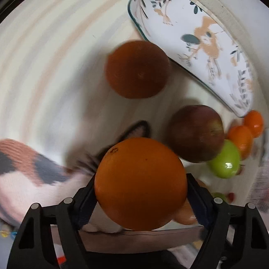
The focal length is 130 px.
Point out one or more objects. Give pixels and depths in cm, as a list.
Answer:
- orange [141, 184]: 7.3 cm

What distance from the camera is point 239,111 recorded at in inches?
6.33

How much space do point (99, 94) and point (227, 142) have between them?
18.7 centimetres

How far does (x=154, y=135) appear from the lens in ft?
0.428

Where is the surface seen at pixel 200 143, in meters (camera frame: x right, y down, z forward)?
(0.062, 0.008, 0.107)

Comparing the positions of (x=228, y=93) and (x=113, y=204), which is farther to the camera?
(x=228, y=93)

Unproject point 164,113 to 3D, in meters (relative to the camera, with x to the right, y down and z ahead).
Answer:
(0.031, -0.022, 0.130)

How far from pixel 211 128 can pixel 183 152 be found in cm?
3.7

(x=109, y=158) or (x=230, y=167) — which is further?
(x=230, y=167)

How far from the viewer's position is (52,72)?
91 millimetres

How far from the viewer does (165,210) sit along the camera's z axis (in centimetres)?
7.3

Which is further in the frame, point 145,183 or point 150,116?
point 150,116

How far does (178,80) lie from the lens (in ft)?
0.423

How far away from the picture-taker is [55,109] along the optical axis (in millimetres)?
98

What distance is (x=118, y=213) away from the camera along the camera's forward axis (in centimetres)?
7.5

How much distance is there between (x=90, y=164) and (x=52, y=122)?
5.4cm

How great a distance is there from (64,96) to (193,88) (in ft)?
0.462

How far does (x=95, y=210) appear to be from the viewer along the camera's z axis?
0.122 metres
